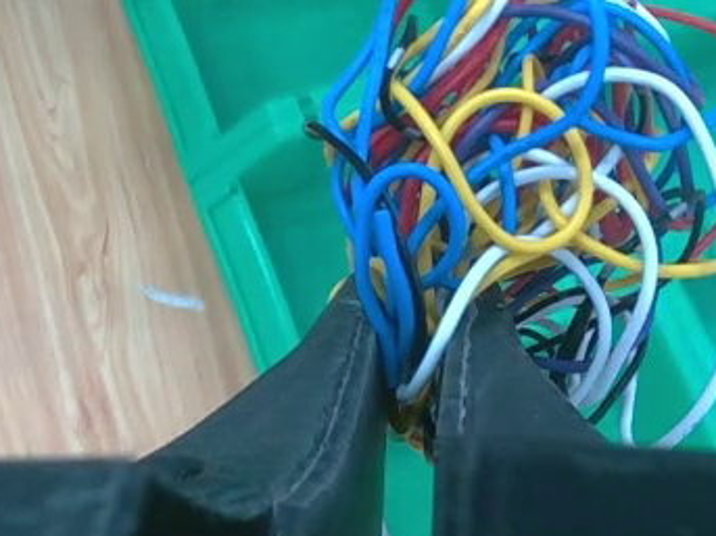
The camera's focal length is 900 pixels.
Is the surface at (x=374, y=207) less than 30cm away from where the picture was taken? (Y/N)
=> Y
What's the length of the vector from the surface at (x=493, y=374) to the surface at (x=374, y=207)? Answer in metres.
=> 0.036m
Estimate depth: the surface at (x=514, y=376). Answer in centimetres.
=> 9.9cm
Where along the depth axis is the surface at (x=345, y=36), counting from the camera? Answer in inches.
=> 20.0in
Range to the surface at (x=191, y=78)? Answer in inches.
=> 17.4in
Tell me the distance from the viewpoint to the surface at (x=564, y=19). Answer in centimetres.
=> 13.6cm
